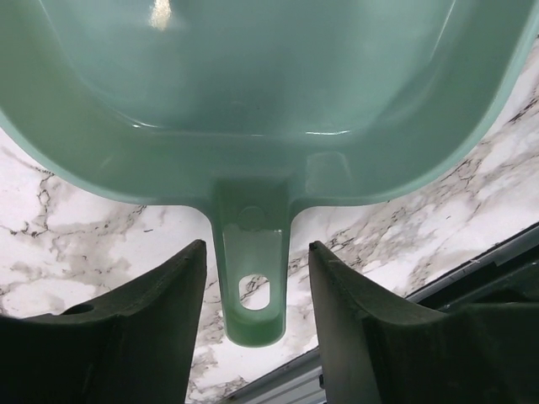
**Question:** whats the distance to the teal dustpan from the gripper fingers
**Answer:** 2.4 inches.

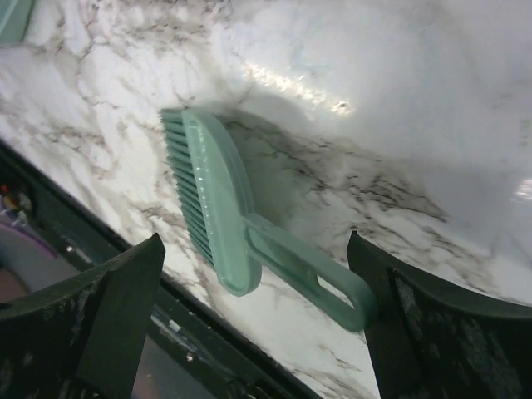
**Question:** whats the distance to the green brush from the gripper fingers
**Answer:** 1.6 inches.

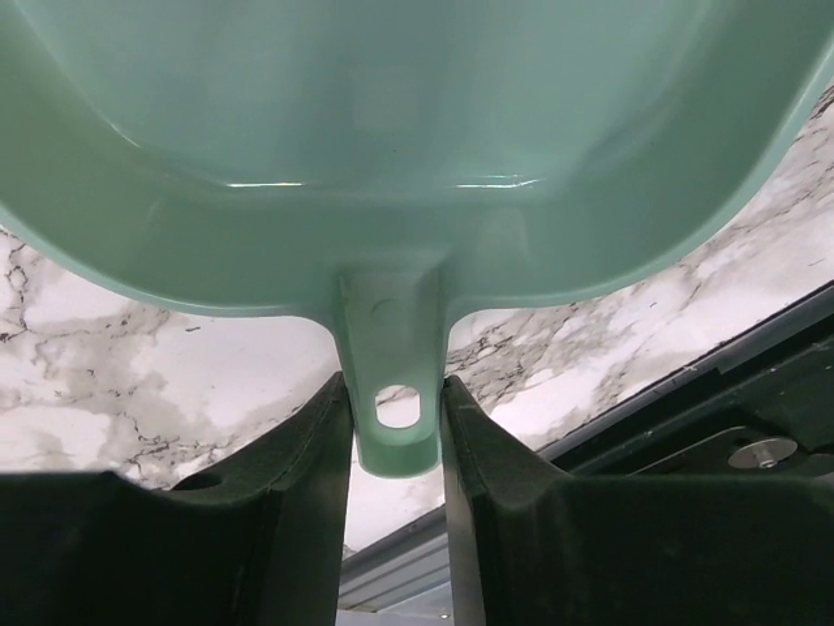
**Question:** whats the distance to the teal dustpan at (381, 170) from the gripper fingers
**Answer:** 2.4 inches.

